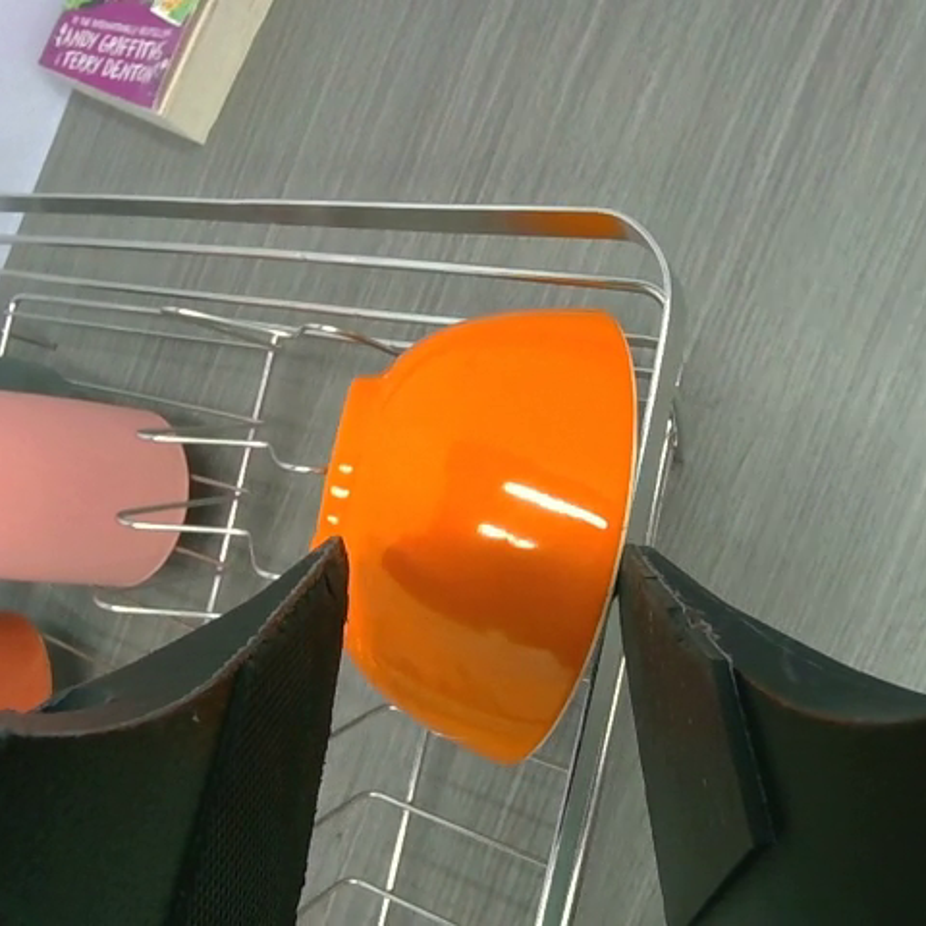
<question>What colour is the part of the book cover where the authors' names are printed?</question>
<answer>It is purple.</answer>
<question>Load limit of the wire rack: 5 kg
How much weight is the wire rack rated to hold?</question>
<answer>The wire rack is rated to hold 5 kg.</answer>
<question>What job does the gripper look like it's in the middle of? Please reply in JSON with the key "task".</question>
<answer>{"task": "placing a bowl in a wire dish rack or taking it out"}</answer>
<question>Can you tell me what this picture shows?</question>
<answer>A dark two-fingered gripper is positioned around a shiny bowl resting on its side in a metal wire rack, with other items and part of a book nearby.</answer>
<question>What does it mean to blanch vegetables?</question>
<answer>Boil briefly, then cool in ice water.</answer>
